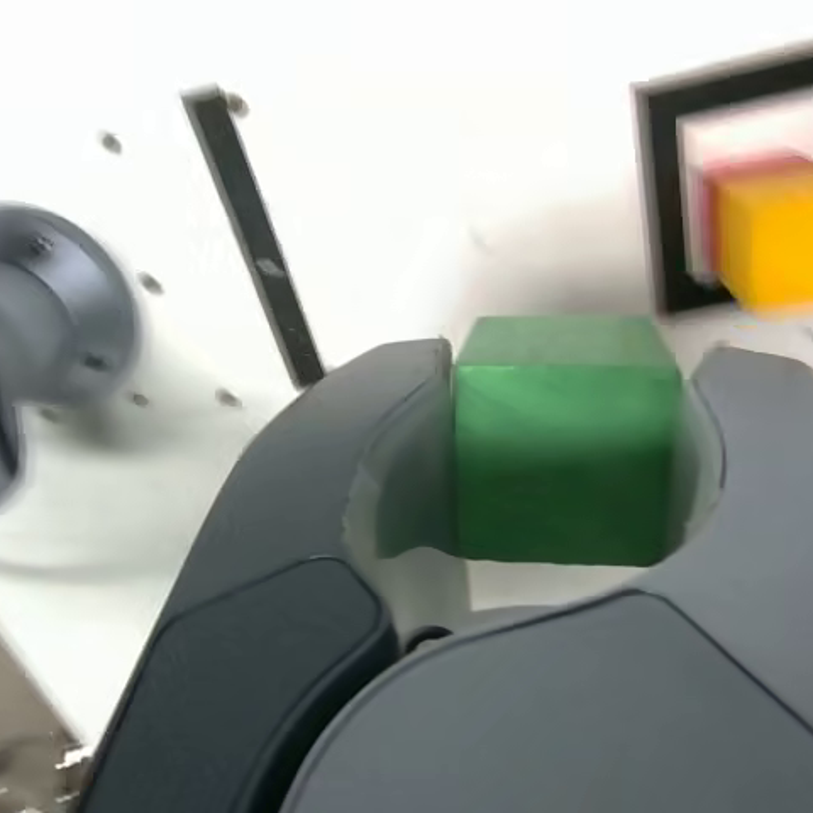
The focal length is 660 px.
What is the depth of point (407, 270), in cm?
31.3
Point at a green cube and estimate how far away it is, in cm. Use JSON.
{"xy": [566, 398], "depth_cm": 10.5}
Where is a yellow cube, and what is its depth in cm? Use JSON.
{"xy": [795, 241], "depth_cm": 22.8}
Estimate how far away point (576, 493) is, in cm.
10.9
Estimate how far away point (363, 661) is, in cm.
6.5
